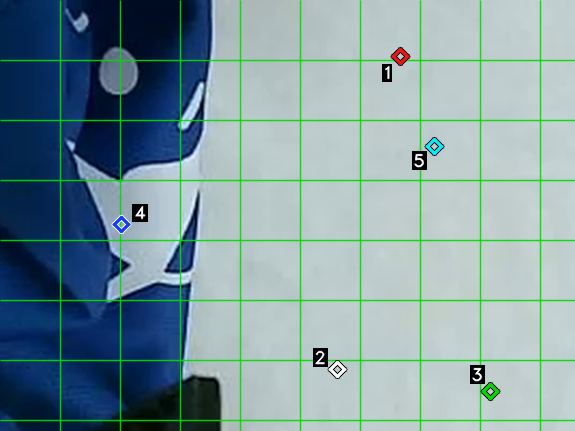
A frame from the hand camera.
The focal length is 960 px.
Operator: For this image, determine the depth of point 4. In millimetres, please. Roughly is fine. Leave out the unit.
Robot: 188
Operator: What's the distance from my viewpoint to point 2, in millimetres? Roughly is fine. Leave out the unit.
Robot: 211
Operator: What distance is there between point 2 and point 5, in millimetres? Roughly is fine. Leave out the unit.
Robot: 53
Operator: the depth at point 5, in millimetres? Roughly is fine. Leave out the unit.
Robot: 197
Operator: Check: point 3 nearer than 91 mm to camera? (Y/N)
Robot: N
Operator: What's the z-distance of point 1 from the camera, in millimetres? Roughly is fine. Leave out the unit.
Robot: 192
